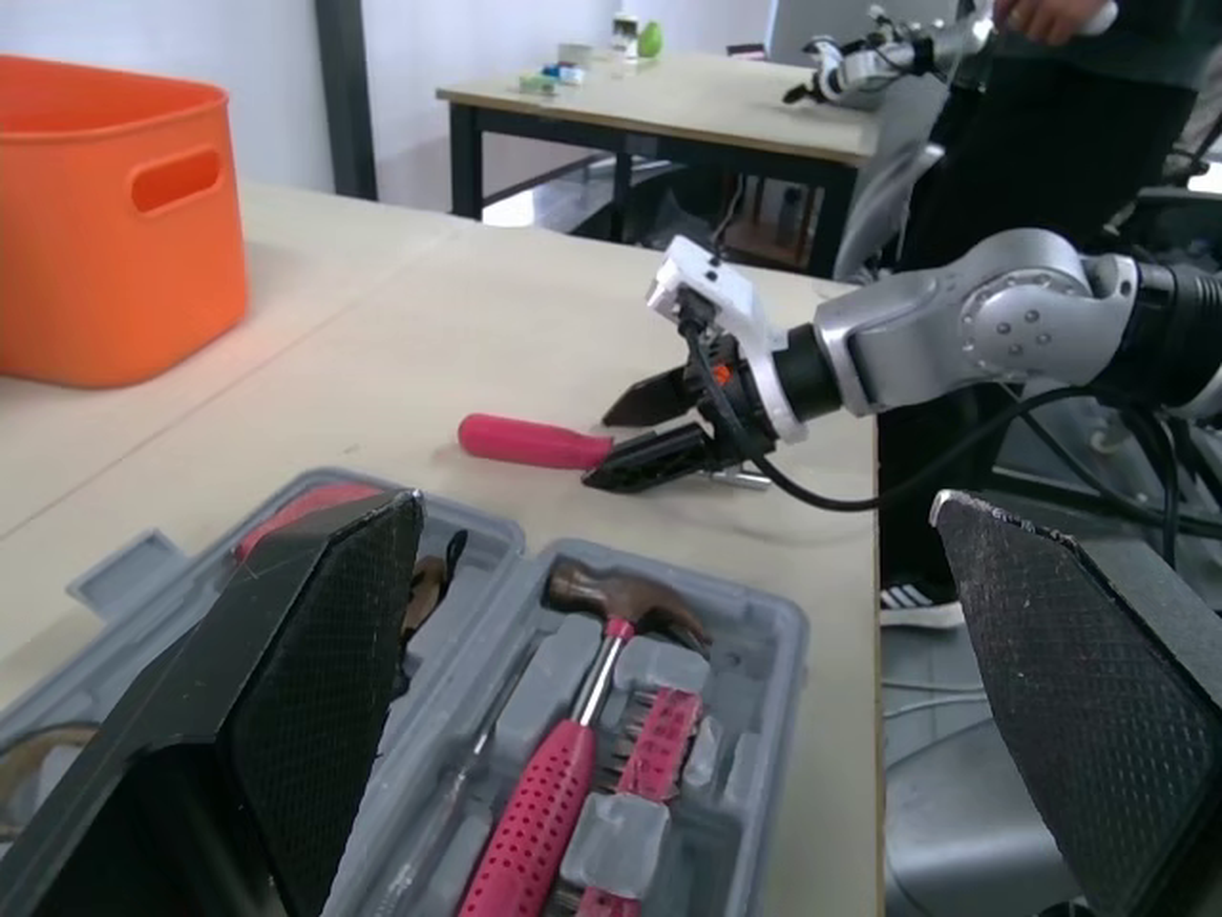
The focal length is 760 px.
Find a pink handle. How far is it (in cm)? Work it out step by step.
Pixel: (489, 438)
Edge pixels: (458, 431), (601, 456)
Apparent span = sqrt((601 - 458)**2 + (456 - 431)**2) = 145 px
Real span ~ 7.9 cm
Depth = focal length * real span / apparent span = 760 * 7.9 / 145 = 41.4 cm
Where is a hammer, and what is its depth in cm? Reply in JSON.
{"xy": [516, 874], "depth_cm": 21.6}
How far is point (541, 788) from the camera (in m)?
0.238
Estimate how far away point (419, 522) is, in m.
0.096
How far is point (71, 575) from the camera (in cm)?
31.8
